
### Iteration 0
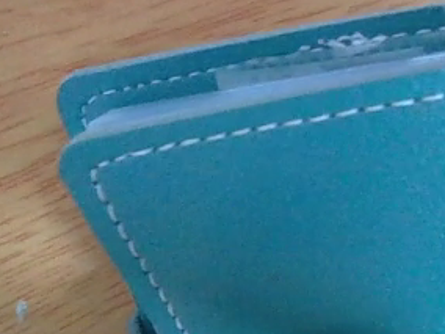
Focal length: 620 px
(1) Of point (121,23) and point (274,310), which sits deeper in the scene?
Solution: Point (121,23) is farther.
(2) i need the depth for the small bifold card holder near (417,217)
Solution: Approximately 6.7 centimetres.
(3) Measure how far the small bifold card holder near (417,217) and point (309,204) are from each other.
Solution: Around 1.2 centimetres.
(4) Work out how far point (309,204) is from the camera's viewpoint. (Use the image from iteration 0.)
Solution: It's 7.0 centimetres away.

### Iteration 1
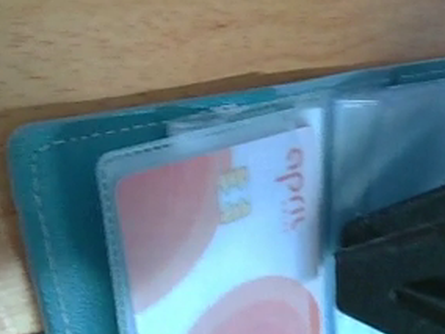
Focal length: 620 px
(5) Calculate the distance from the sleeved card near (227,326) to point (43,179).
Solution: Looks like 5.2 centimetres.
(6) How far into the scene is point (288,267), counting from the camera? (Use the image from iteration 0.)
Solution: It's roughly 7.5 centimetres from the lens.
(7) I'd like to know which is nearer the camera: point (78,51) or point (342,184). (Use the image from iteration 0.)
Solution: The nearer one is point (342,184).
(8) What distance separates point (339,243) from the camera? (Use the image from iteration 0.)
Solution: Estimated at 7.2 centimetres.
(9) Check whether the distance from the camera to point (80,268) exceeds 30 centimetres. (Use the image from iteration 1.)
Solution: nope
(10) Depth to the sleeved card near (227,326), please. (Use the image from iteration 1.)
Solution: Approximately 13.7 centimetres.
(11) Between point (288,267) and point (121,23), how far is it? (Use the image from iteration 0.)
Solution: Roughly 4.8 centimetres in a straight line.
